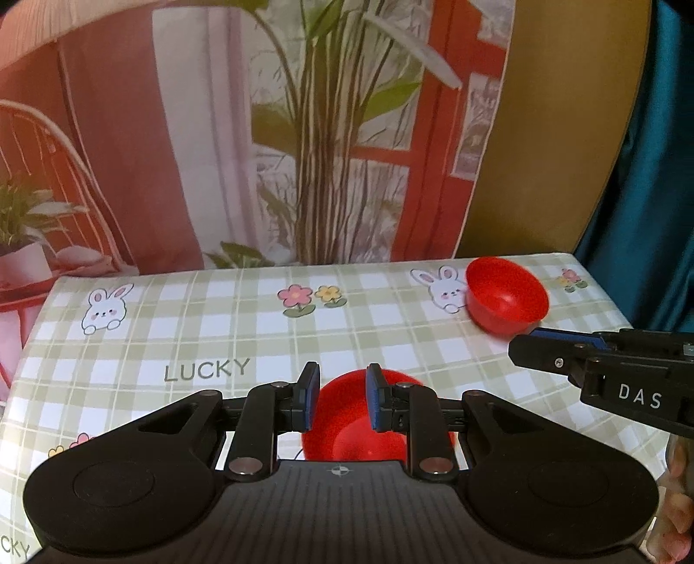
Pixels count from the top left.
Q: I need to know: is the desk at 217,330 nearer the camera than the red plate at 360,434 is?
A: no
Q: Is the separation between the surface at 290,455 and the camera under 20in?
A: yes
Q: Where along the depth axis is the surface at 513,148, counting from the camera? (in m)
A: 0.389m
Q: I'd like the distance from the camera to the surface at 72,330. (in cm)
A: 31.4cm
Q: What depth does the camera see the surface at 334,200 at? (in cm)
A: 41.3cm
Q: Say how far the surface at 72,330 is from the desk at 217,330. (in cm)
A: 21.5cm
